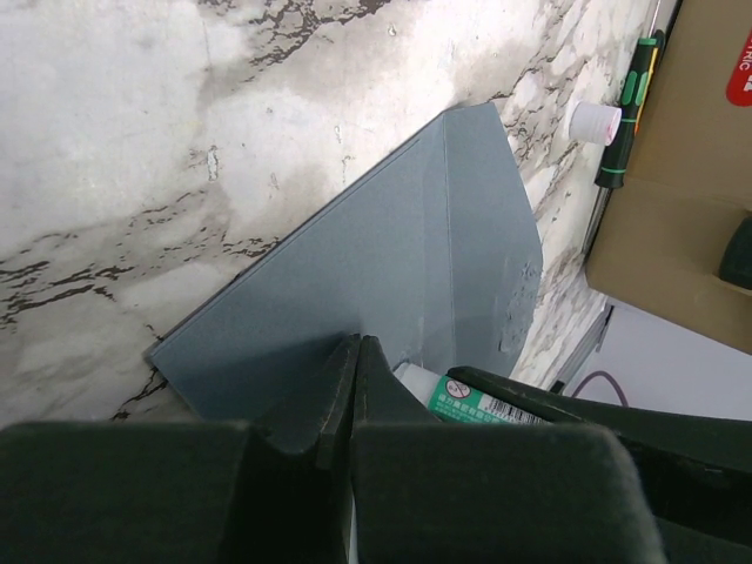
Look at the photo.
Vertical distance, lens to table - 7.9cm.
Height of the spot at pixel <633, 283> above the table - 4.6cm.
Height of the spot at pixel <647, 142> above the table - 1.7cm.
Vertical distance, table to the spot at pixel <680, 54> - 1.6cm.
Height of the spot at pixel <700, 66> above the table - 3.3cm.
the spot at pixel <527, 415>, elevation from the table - 5.2cm.
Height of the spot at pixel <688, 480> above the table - 10.7cm.
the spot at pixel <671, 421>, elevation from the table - 9.5cm.
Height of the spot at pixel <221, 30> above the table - 0.0cm.
